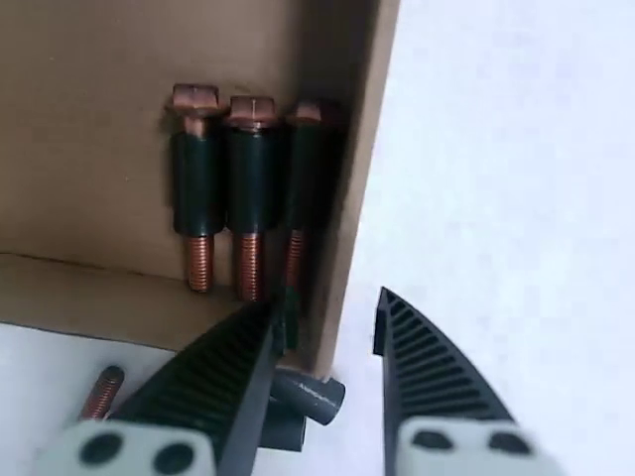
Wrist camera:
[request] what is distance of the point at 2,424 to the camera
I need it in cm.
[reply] 21.6 cm
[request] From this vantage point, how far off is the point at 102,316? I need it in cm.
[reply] 14.3 cm
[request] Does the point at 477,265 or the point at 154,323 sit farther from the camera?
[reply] the point at 477,265
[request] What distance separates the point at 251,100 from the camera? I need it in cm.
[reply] 14.3 cm
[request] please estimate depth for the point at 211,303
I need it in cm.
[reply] 16.0 cm
